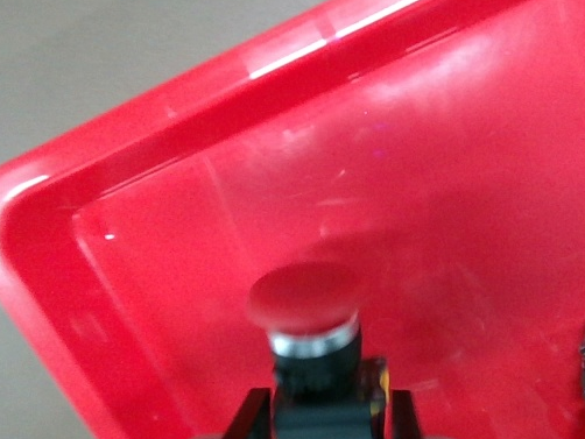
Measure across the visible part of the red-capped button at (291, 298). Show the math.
Real size ≈ 3.4 cm
Opposite edges: (249, 298), (360, 298)
Apparent size = 360 − 249 = 111 px
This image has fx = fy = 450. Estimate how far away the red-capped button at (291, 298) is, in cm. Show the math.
Distance = focal length × real size / apparent size = 450 × 3.4 / 111 = 13.8 cm
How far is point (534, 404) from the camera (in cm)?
21.8
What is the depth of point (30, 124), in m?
0.194
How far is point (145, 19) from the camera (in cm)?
17.9
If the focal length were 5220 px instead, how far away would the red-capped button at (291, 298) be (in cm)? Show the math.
Distance = focal length × real size / apparent size = 5220 × 3.4 / 111 = 159.9 cm
